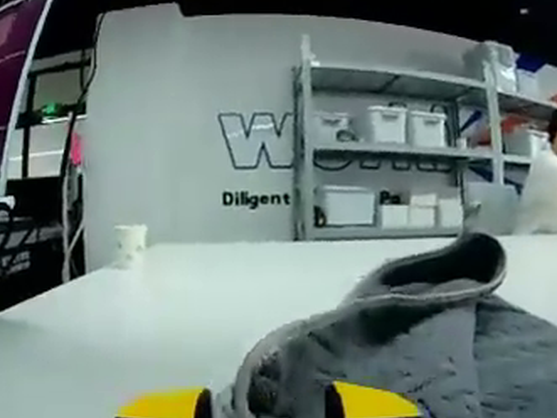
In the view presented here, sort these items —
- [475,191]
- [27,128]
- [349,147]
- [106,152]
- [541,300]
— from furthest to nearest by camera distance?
[27,128] → [106,152] → [349,147] → [475,191] → [541,300]

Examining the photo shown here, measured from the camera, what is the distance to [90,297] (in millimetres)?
421

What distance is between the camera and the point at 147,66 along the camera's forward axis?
260.8 cm

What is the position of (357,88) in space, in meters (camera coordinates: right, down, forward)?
(0.644, -0.978, 2.732)

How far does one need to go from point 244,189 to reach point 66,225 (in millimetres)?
1412

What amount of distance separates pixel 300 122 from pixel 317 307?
246.9 centimetres

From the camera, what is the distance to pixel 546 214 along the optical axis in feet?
4.248

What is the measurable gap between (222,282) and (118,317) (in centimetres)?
21.5

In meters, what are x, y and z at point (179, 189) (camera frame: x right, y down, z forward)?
(-0.773, -0.156, 2.711)

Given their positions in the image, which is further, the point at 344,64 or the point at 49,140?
the point at 49,140

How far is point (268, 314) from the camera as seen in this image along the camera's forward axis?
0.373m

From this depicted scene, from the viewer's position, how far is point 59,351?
0.786ft

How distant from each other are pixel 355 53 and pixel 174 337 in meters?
3.121

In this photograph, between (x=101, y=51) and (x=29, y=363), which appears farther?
(x=101, y=51)

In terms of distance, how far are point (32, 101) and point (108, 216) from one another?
1764 millimetres

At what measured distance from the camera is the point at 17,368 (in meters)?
0.196

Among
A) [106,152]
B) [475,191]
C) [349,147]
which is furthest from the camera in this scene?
[106,152]

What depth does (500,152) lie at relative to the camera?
229.1cm

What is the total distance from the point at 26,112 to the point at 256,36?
2.481 m

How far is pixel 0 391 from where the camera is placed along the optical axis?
15.7cm

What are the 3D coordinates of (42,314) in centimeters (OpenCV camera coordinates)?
(-26.9, 11.7, 33.0)

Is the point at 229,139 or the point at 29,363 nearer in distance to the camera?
the point at 29,363

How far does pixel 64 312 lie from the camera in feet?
1.126
